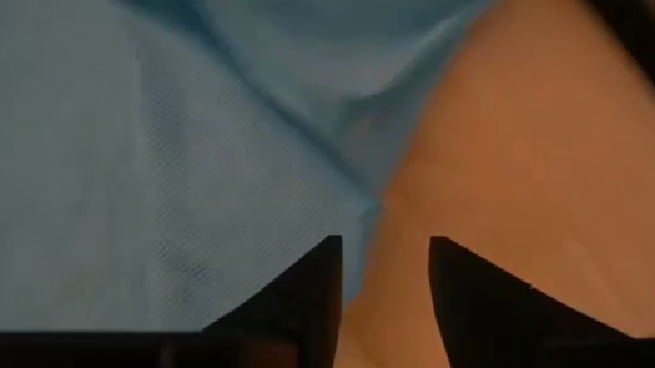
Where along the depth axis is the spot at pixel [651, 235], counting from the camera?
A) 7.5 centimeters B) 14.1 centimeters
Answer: B
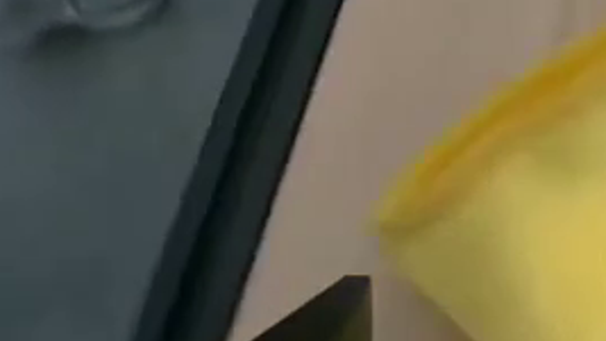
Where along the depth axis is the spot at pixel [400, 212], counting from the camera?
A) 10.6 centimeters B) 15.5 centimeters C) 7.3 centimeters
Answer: B
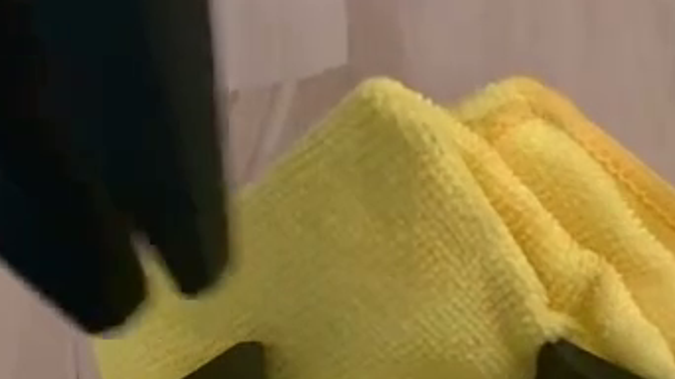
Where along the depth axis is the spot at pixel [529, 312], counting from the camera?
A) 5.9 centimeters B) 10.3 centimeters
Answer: B
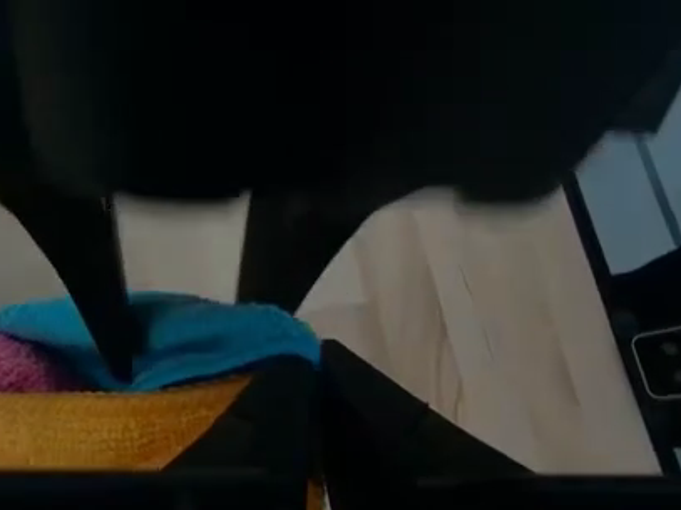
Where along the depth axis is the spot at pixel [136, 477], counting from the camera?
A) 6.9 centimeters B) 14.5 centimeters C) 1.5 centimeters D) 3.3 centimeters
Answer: D
